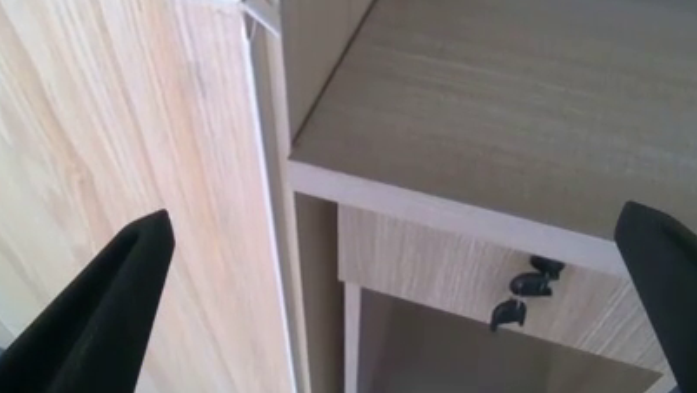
Please determine whether the point at <468, 192> is closer to the camera than the point at <397, 336>.
yes
Find which of the point at <122, 369> and the point at <454, 117> lies farther from the camera.
the point at <454, 117>
The point at <61, 133> is how far from the camera (cm)?
37.8 centimeters
please estimate depth for the point at <510, 49>
Use cm.
42.7 centimeters
From this vantage point, how far off is the point at <385, 98> (cm)?
38.7 centimeters
Based on this photo, what's the distance between the point at <397, 336> and the point at <454, 117> (cm)?
56.9 centimeters
